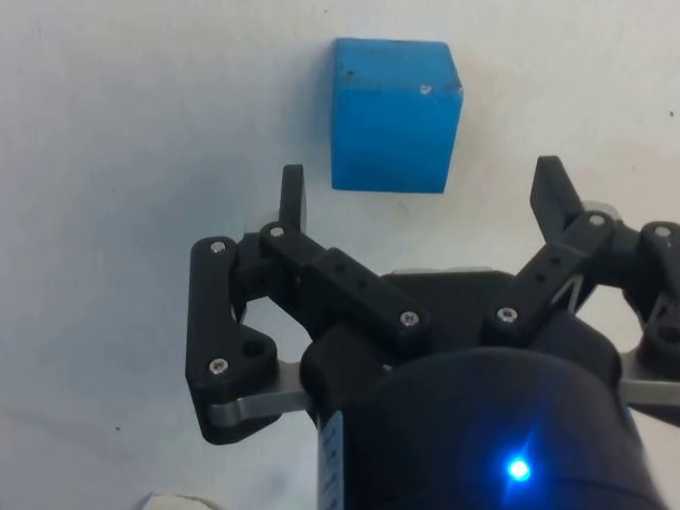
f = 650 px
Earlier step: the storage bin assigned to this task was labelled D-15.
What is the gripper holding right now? Nothing; its fingers are open.
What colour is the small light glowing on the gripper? The small light on the gripper is glowing blue.
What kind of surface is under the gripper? It is a plain, whitish flat surface with a few small dark specks.
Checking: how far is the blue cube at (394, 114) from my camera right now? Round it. 10 in from the camera.
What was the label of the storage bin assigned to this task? D-15
